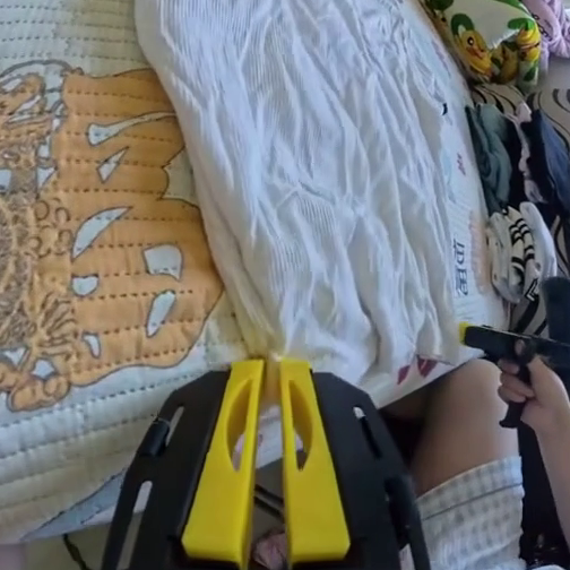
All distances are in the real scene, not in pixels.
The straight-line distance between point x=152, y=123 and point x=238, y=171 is six centimetres.
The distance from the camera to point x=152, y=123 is sixteen centimetres.
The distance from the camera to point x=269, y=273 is eighteen centimetres.
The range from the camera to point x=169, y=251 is sixteen centimetres.
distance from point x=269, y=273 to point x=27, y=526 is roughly nineteen centimetres
